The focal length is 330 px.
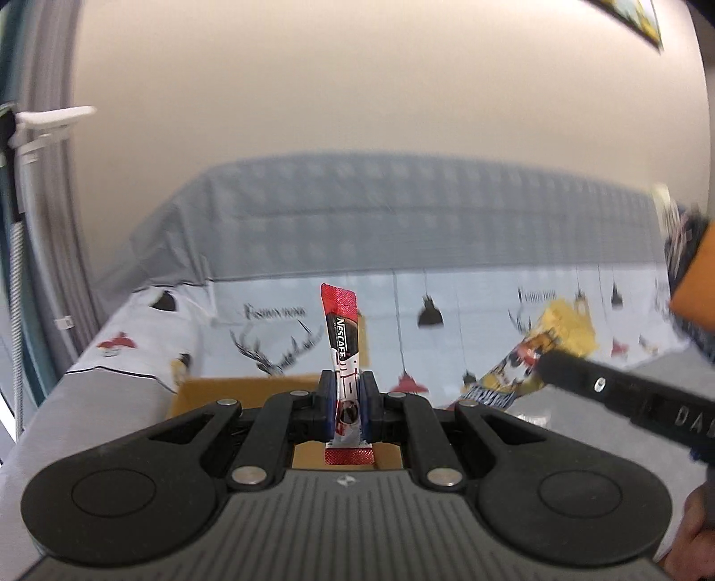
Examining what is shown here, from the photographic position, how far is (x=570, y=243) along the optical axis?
0.74 m

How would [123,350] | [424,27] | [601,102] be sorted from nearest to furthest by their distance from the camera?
[123,350] < [424,27] < [601,102]

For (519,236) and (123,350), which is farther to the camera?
(519,236)

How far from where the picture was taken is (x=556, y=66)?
694mm

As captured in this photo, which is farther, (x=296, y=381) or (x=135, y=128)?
(x=135, y=128)

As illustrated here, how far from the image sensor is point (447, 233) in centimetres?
70.9

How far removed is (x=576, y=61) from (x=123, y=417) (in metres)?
1.45

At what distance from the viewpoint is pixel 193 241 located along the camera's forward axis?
0.65 metres

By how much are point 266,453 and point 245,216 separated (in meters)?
0.66

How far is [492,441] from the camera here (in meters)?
0.07

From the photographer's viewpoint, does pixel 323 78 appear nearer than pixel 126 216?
Yes

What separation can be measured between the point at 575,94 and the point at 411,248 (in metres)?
0.81

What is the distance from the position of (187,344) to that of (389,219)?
479 mm

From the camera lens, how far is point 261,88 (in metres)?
0.69

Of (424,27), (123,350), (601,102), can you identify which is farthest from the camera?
(601,102)

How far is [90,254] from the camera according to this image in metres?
0.81

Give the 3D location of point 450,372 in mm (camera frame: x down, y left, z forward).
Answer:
(156, -210, 660)

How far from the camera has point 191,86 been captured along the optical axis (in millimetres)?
669

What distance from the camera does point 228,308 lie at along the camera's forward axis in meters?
0.66

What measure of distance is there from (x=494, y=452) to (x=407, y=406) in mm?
39

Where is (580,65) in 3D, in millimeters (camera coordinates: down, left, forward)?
(-777, -770, 685)

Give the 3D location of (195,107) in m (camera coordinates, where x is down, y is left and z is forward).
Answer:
(-0.499, 0.401, 0.693)
